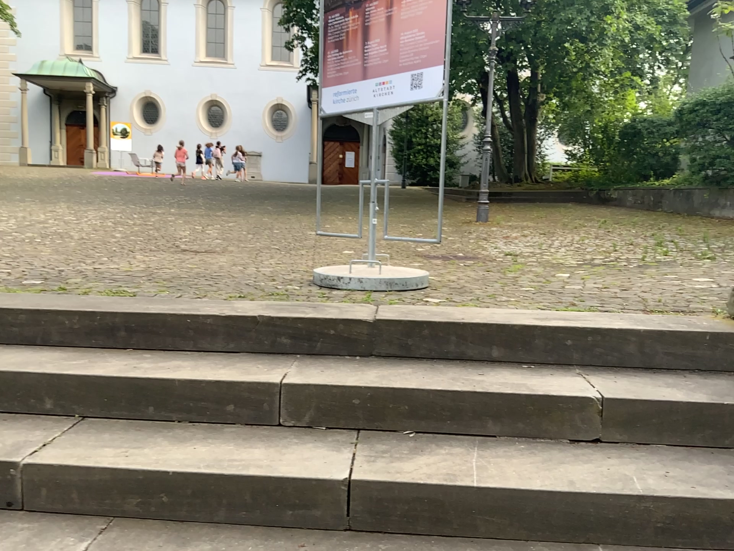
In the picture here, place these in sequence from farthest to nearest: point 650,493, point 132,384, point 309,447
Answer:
1. point 132,384
2. point 309,447
3. point 650,493

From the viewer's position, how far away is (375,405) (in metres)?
1.93

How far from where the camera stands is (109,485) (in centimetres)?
165

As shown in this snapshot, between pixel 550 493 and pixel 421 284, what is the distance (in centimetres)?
144

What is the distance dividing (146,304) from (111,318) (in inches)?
5.6

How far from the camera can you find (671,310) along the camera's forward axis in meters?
2.67

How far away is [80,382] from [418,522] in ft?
3.93

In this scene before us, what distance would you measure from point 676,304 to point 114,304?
2420mm

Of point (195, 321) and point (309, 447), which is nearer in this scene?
point (309, 447)

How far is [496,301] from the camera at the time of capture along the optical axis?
2.67 meters

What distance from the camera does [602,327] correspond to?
232 cm

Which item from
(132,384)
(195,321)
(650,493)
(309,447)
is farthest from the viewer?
(195,321)

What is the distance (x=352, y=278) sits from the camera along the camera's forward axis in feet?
9.72

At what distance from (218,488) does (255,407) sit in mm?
341

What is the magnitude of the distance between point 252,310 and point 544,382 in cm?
112

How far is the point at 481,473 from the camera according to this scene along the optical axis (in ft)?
5.45

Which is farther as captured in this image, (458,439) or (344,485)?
(458,439)

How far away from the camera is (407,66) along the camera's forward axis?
3062 mm

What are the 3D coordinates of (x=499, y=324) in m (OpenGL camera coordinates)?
(0.53, -0.19, -2.34)

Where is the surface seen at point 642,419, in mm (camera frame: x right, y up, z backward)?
(855, -435, -1863)

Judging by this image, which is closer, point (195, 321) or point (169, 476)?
point (169, 476)

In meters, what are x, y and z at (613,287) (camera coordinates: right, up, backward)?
(1.30, -0.06, -3.15)

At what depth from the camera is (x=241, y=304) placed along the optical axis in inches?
97.1
